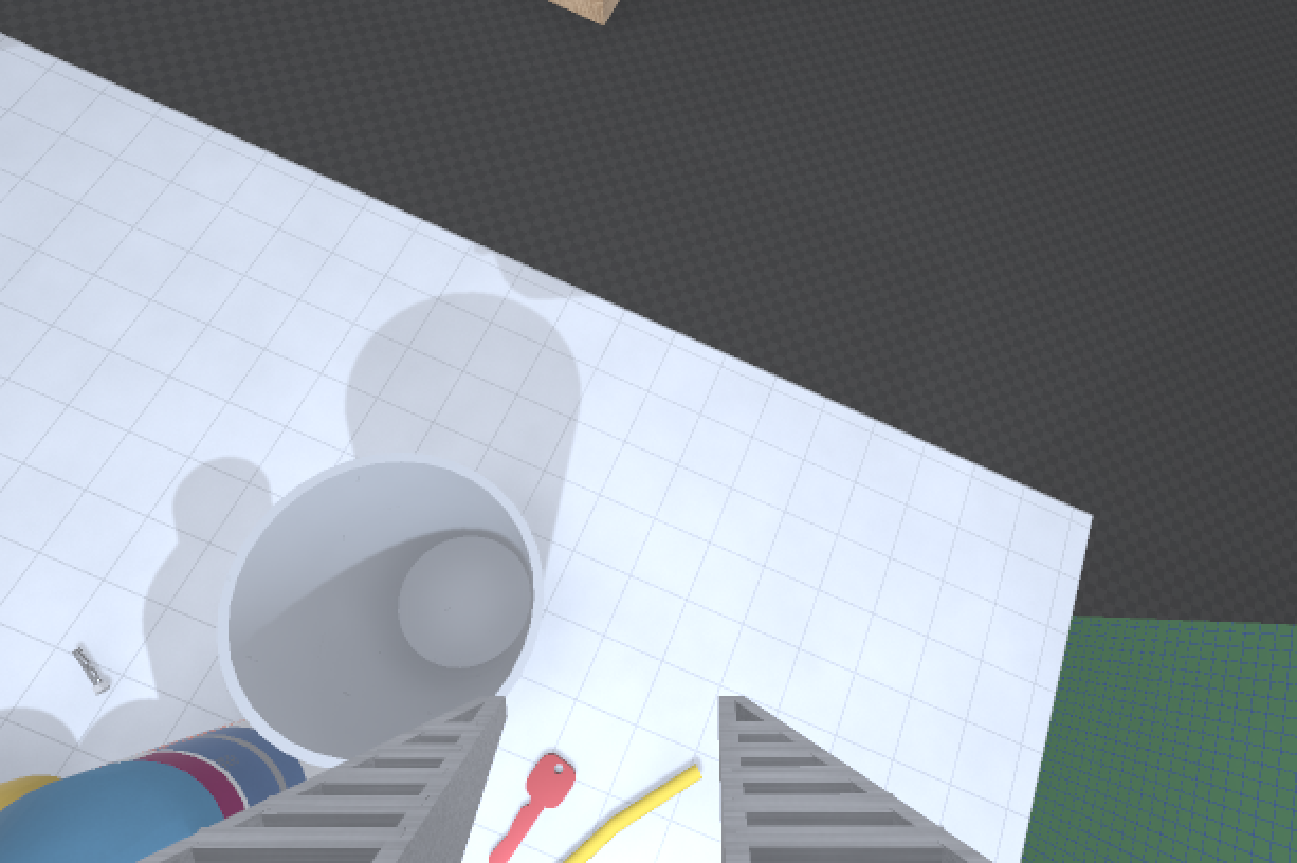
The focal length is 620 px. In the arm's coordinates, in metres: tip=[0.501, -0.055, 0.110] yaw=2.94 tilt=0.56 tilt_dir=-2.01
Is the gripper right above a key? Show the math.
Key: at (542, 796)
Spot straight below the gripper: (612, 638)
Offset right in the image ≈ -0.029 m
Offset up in the image ≈ -0.065 m
Image right, in the arm's axes = (cos(yaw), sin(yaw)) = (cos(2.94), sin(2.94)) = (-0.980, 0.200)
Image up, in the arm's axes = (-sin(yaw), cos(yaw)) = (-0.200, -0.980)
Move = offset right × image right + offset up × image up = -0.029 × (-0.980, 0.200) + (-0.065) × (-0.200, -0.980) = (0.041, 0.058) m
Target = tip + move = (0.501, -0.055) + (0.041, 0.058) = (0.542, 0.003) m
Length of the move = √(0.041² + 0.058²) = 0.071 m
Lined up (within 0.02 m)? 0.071 ≥ 0.02, so no
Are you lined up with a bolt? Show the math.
Bolt: at (92, 673)
Spot straight below the gripper: (612, 638)
Offset right in the image ≈ -0.214 m
Offset up in the image ≈ -0.010 m
Image right, in the arm's axes = (cos(yaw), sin(yaw)) = (cos(2.94), sin(2.94)) = (-0.980, 0.200)
Image up, in the arm's axes = (-sin(yaw), cos(yaw)) = (-0.200, -0.980)
Move = offset right × image right + offset up × image up = -0.214 × (-0.980, 0.200) + (-0.010) × (-0.200, -0.980) = (0.212, -0.033) m
Target = tip + move = (0.501, -0.055) + (0.212, -0.033) = (0.713, -0.088) m
Length of the move = √(0.212² + (-0.033)²) = 0.215 m
Lined up (within 0.02 m)? 0.215 ≥ 0.02, so no
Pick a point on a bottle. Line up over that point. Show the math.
Bottle: at (106, 823)
Spot straight below the gripper: (612, 638)
Offset right in the image ≈ -0.128 m
Offset up in the image ≈ -0.037 m
Image right, in the arm's axes = (cos(yaw), sin(yaw)) = (cos(2.94), sin(2.94)) = (-0.980, 0.200)
Image up, in the arm's axes = (-sin(yaw), cos(yaw)) = (-0.200, -0.980)
Move = offset right × image right + offset up × image up = -0.128 × (-0.980, 0.200) + (-0.037) × (-0.200, -0.980) = (0.133, 0.011) m
Target = tip + move = (0.501, -0.055) + (0.133, 0.011) = (0.634, -0.044) m
Length of the move = √(0.133² + 0.011²) = 0.133 m
Lined up before the move (within 0.02 m)? 0.133 ≥ 0.02, so no
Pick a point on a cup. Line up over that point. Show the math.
Cup: at (377, 603)
Spot straight below the gripper: (612, 638)
Offset right in the image ≈ -0.099 m
Offset up in the image ≈ 0.016 m
Image right, in the arm's axes = (cos(yaw), sin(yaw)) = (cos(2.94), sin(2.94)) = (-0.980, 0.200)
Image up, in the arm's axes = (-sin(yaw), cos(yaw)) = (-0.200, -0.980)
Move = offset right × image right + offset up × image up = -0.099 × (-0.980, 0.200) + 0.016 × (-0.200, -0.980) = (0.094, -0.035) m
Target = tip + move = (0.501, -0.055) + (0.094, -0.035) = (0.595, -0.090) m
Length of the move = √(0.094² + (-0.035)²) = 0.100 m
Lined up before the move (within 0.02 m)? 0.100 ≥ 0.02, so no
